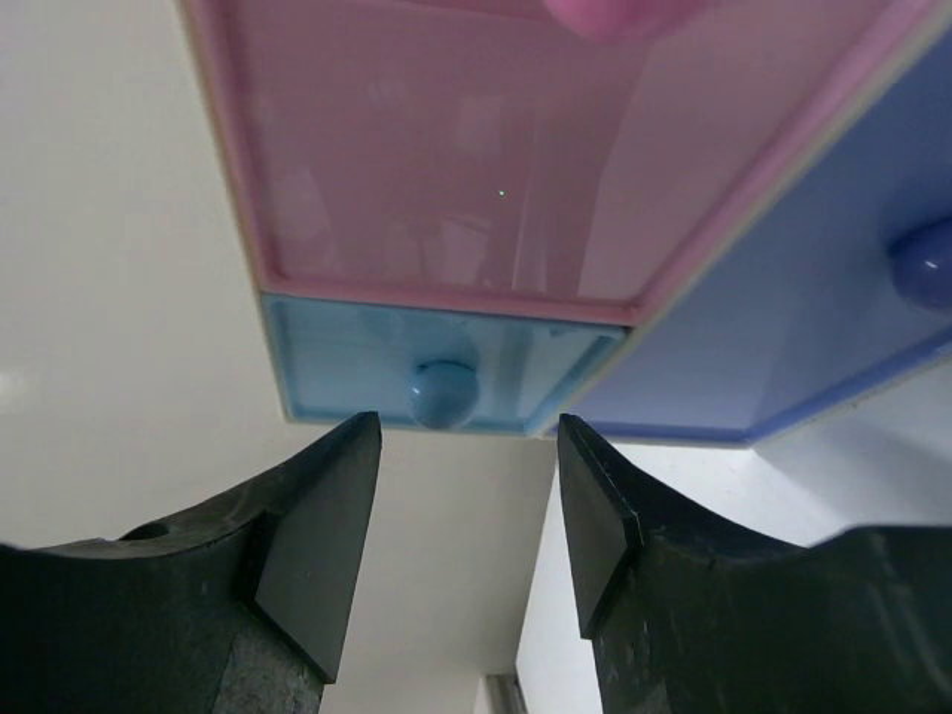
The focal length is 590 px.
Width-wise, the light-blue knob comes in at 17 mm.
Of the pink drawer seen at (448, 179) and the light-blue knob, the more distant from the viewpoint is the light-blue knob.
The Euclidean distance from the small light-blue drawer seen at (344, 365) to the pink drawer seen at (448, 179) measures 68 mm.
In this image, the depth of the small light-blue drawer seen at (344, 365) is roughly 139 mm.
